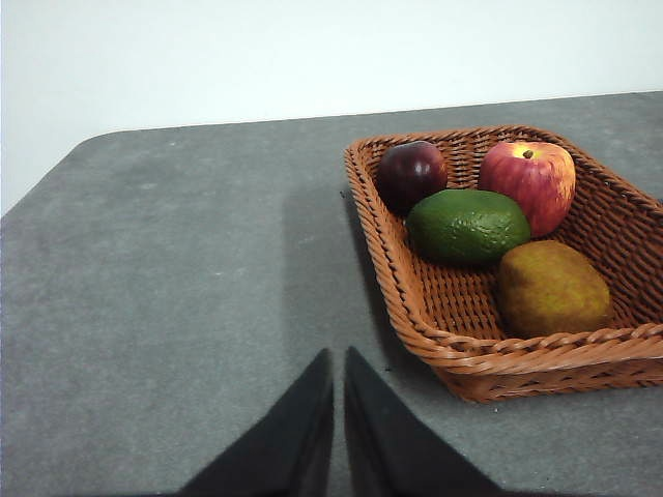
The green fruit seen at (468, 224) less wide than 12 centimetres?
Yes

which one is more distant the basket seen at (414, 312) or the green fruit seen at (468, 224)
green fruit

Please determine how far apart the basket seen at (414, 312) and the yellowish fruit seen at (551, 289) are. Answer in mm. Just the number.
85

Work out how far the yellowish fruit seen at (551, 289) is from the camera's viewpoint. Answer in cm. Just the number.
25.5

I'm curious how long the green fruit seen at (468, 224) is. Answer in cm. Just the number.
8.3

